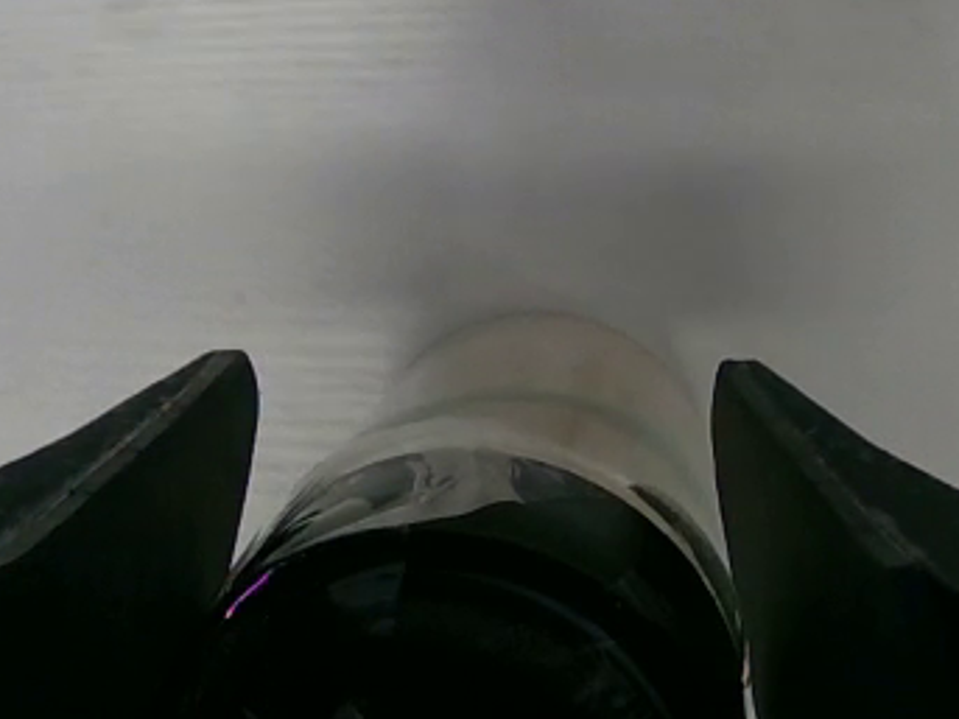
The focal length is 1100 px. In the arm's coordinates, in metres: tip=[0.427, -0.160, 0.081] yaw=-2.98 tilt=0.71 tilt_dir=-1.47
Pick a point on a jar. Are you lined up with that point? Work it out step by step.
Jar: at (493, 546)
Going straight down, the gripper lands at: (485, 380)
Error right in the image ~ 0.000 m
Error up in the image ~ -0.001 m
Image right, in the arm's axes = (cos(yaw), sin(yaw)) = (cos(-2.98), sin(-2.98)) = (-0.987, -0.161)
Image up, in the arm's axes = (-sin(yaw), cos(yaw)) = (0.161, -0.987)
Move = error right * image right + error up * image up = 0.000 * (-0.987, -0.161) + (-0.001) * (0.161, -0.987) = (0.000, 0.001) m
Target = tip + move = (0.427, -0.160) + (0.000, 0.001) = (0.427, -0.159) m
Distance to move = sqrt(0.000**2 + 0.001**2) = 0.001 m
Lined up (within 0.02 m)? 0.001 < 0.02, so yes
